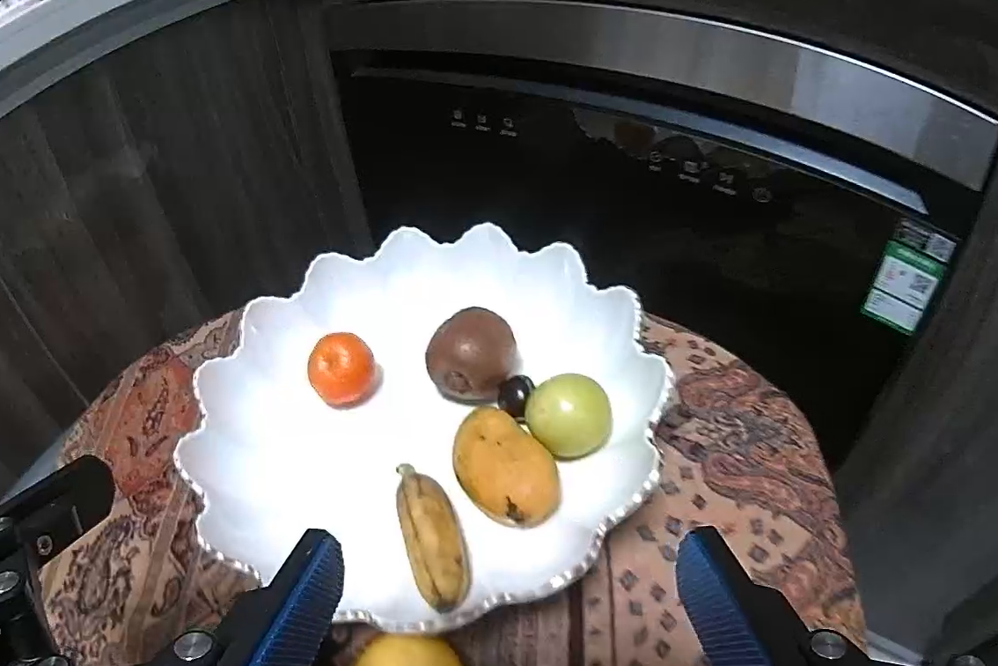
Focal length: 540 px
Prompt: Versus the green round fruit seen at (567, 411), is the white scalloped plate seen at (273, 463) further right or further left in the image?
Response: Left.

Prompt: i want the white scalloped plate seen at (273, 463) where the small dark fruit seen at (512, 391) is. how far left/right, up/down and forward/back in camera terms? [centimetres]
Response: Right by 15.4cm / up by 4.7cm / forward by 0.6cm.

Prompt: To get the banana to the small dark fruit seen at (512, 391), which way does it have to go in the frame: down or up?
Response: Up.

